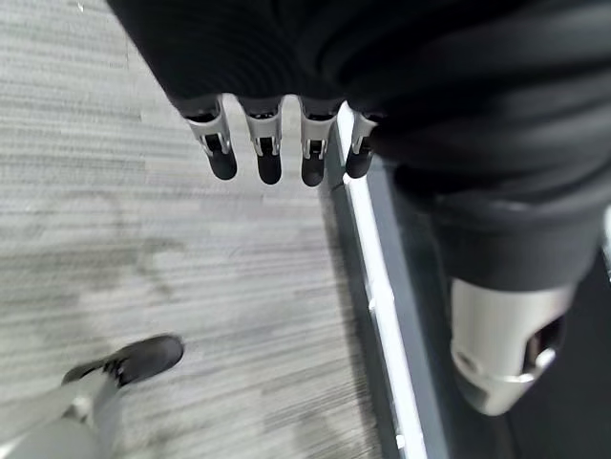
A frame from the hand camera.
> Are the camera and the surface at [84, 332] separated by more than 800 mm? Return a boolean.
false
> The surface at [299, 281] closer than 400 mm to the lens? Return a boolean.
false
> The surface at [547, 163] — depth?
47 mm
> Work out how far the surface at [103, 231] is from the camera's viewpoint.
566 mm
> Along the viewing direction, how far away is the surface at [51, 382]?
492 mm
